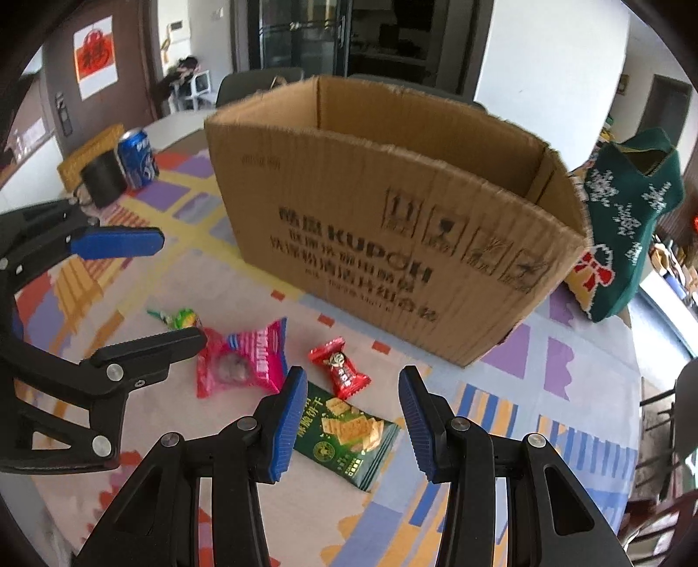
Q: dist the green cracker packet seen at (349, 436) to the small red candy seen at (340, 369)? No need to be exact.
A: 47 mm
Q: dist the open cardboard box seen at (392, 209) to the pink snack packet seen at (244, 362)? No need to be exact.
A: 137 mm
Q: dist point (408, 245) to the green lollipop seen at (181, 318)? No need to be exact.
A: 183 mm
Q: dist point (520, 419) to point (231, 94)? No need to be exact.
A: 1105 mm
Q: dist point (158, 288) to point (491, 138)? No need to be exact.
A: 347 mm
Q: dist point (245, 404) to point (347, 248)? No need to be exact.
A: 133 mm
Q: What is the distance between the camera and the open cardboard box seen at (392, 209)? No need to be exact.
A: 119 mm
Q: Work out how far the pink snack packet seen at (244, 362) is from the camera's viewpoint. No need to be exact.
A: 172 mm
